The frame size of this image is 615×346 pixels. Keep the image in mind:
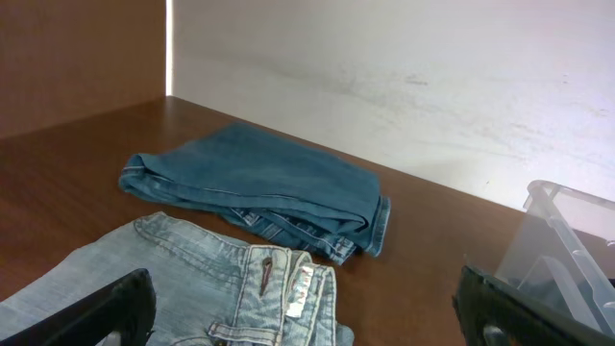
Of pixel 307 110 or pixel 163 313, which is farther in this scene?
pixel 307 110

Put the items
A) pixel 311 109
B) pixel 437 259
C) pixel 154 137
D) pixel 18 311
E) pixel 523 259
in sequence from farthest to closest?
1. pixel 311 109
2. pixel 154 137
3. pixel 437 259
4. pixel 523 259
5. pixel 18 311

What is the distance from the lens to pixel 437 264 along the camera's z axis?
0.393 meters

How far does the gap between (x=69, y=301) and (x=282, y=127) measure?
0.496 meters

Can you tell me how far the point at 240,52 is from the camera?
63.3cm

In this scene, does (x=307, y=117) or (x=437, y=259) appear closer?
(x=437, y=259)

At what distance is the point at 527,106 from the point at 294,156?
0.388 metres

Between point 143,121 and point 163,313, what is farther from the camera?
point 143,121

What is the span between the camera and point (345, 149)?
2.111 ft

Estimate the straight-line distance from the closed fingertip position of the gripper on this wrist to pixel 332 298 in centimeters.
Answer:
17.7

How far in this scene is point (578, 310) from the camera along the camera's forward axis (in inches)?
8.34

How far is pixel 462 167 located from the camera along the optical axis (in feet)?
1.900

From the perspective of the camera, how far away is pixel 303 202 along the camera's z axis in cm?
35.0

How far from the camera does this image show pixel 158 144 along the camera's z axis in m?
0.514

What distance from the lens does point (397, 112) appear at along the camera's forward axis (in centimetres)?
57.8

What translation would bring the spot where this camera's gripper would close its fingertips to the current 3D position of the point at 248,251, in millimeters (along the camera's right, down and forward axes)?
(-51, 33, 176)

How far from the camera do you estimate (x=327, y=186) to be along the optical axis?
41.8 cm

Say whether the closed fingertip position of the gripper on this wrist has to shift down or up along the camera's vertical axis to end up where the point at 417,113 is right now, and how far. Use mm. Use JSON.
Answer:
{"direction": "up", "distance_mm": 143}

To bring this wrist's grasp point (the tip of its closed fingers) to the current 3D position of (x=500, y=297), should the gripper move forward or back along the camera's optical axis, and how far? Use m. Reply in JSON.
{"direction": "back", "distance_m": 0.020}

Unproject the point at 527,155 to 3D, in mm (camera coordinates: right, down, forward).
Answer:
(377, -32, 533)

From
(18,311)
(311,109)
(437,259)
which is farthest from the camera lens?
(311,109)

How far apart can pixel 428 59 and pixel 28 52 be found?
608mm

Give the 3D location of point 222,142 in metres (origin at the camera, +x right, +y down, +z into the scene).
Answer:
(-0.141, -0.051, 0.510)

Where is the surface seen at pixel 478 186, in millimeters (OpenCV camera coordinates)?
(319, 24, 584)

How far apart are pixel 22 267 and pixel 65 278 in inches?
2.52

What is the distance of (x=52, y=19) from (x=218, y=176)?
36.3 cm

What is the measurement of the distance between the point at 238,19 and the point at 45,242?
1.621 feet
